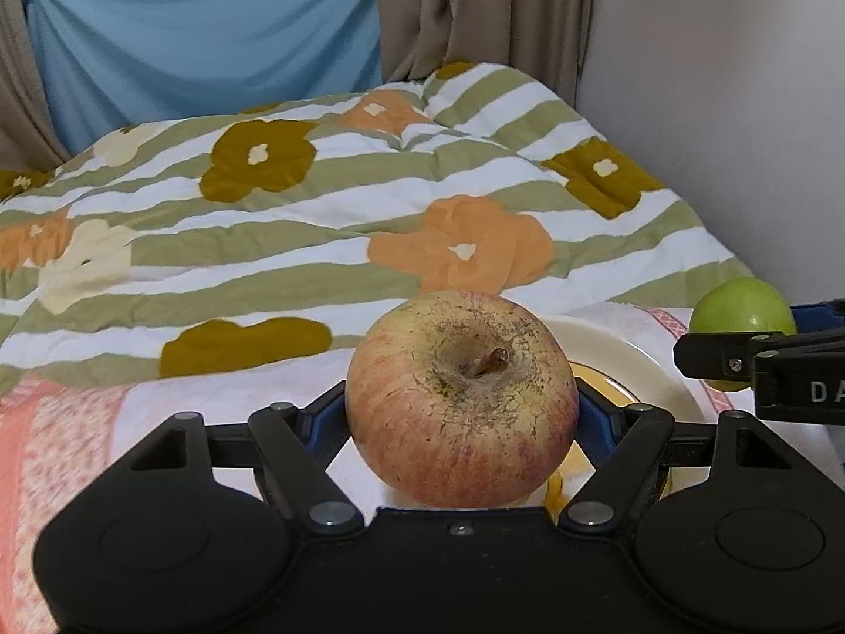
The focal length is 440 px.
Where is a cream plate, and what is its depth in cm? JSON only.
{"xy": [656, 367], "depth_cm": 27.1}
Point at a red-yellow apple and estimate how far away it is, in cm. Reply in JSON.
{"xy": [461, 397], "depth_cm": 10.6}
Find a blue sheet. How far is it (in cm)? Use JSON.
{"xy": [205, 38], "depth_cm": 98.9}
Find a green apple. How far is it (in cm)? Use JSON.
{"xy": [742, 308], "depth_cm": 15.3}
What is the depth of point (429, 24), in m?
0.953
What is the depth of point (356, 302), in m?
0.576
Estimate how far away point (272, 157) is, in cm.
75.8
